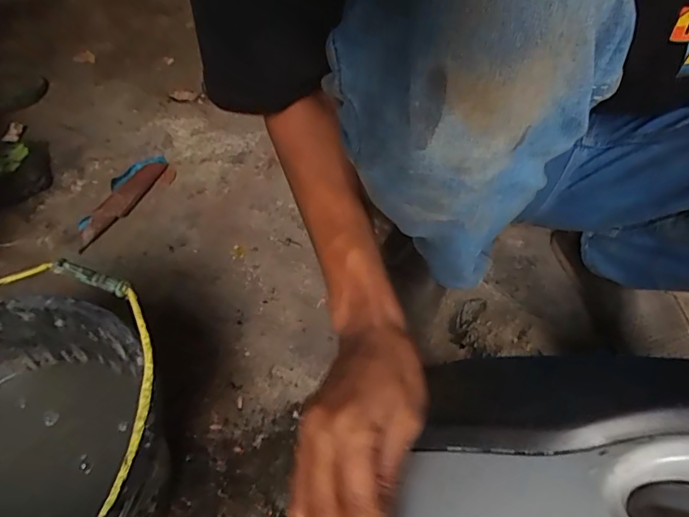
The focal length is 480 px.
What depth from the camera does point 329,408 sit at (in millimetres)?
288

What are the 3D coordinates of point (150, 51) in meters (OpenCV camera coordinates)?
(-0.394, -0.424, 0.998)

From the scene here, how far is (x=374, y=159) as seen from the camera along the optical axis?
22.9 cm

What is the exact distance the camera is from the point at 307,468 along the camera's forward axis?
283mm

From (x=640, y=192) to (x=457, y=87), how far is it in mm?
321

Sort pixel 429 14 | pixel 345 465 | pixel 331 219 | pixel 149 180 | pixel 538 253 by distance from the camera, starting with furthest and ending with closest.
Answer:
pixel 149 180 > pixel 538 253 > pixel 331 219 > pixel 345 465 > pixel 429 14

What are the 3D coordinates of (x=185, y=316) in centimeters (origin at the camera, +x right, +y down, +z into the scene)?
(-21.4, 7.8, 65.9)

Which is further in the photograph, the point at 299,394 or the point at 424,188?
the point at 299,394

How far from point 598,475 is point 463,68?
0.23 meters

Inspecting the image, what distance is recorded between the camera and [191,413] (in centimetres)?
59.0

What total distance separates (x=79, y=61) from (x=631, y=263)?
3.357ft

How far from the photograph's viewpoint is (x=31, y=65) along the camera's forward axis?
96.9 cm

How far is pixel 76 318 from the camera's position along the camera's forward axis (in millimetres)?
471

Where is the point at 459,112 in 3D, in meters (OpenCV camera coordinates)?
(0.045, -0.056, 0.182)

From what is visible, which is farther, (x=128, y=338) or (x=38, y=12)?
(x=38, y=12)

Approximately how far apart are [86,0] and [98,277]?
3.163ft

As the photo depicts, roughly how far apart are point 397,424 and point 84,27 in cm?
114.2

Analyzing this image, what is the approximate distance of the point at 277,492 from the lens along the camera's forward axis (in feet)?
1.76

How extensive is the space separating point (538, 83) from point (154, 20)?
1.11m

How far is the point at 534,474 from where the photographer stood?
281 millimetres

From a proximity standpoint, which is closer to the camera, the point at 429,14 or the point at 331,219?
the point at 429,14

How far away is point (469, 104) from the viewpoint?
0.18 m

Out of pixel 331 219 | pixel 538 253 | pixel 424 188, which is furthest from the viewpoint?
pixel 538 253
